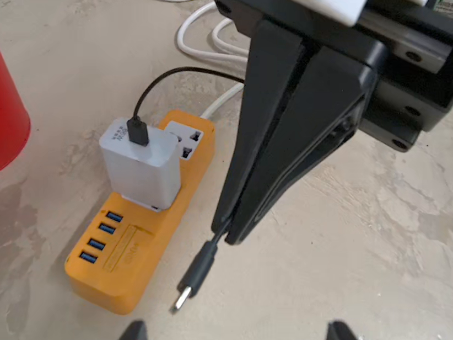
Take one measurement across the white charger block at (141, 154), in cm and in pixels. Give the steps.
Physical size ≈ 5.8 cm
Edge pixels: (128, 199), (151, 126)
Size in the image = √((151 − 128)² + (199 − 126)²) = 77 px
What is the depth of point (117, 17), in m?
0.49
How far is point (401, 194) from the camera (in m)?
0.34
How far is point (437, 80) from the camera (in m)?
0.14
